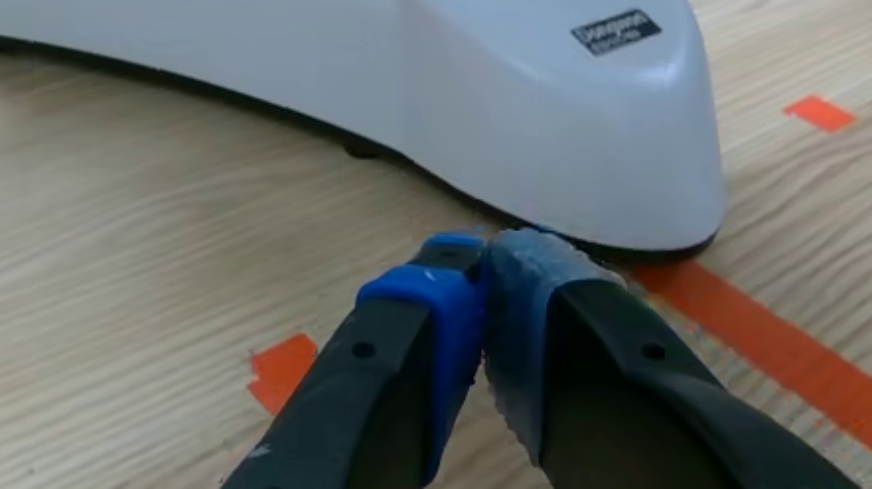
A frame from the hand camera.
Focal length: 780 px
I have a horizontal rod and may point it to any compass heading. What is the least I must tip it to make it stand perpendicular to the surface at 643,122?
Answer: 33°
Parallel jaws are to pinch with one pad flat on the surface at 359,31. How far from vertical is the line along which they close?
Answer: 85°
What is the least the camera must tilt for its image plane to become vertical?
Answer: 39°
